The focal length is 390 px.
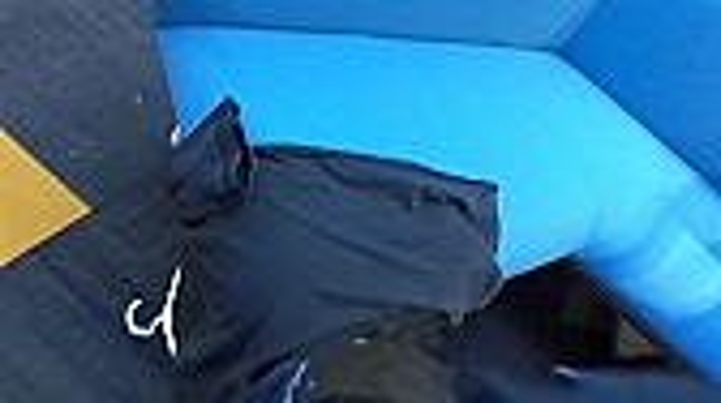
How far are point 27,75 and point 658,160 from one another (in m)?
1.504

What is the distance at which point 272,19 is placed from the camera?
2.109ft

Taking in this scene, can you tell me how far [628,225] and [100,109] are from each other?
1194 mm

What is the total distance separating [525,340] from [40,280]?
1.174 meters

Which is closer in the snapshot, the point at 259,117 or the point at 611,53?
the point at 259,117

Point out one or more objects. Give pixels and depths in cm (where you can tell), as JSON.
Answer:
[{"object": "black garment", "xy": [345, 259]}, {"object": "sofa", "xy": [431, 117], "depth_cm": 68.9}, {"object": "hanger", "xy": [173, 315]}]

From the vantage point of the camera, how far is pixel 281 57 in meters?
0.624

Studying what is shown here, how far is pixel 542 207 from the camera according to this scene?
0.689 meters

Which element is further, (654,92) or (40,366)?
(654,92)

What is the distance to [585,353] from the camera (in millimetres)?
1149

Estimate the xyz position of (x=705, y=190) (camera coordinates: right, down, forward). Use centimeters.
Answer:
(87.0, -5.3, 94.7)

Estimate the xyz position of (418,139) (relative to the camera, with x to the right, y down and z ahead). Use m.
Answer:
(0.106, -0.122, 0.646)

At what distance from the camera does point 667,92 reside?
0.941m

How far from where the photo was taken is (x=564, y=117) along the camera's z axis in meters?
0.864

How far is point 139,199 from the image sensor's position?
853 mm

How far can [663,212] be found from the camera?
0.822 metres

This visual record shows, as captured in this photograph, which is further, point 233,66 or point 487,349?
point 487,349

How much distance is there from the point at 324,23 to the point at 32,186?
0.664 metres
